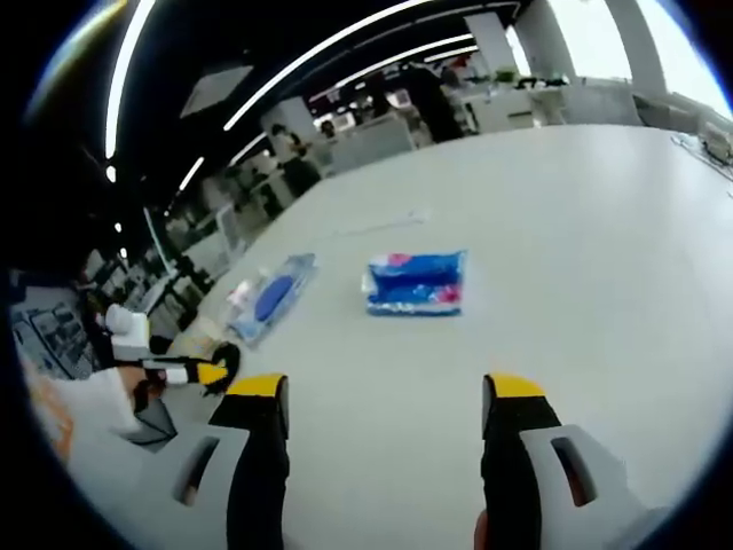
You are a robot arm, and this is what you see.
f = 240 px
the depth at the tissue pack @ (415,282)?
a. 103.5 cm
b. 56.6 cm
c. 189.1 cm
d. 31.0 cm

d. 31.0 cm

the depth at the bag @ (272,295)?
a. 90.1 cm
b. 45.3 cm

b. 45.3 cm

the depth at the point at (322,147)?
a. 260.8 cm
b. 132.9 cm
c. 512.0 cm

a. 260.8 cm

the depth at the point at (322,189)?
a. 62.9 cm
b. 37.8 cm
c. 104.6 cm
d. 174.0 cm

c. 104.6 cm

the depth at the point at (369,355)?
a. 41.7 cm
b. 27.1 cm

b. 27.1 cm

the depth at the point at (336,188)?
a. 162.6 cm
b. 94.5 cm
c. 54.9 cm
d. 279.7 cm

b. 94.5 cm

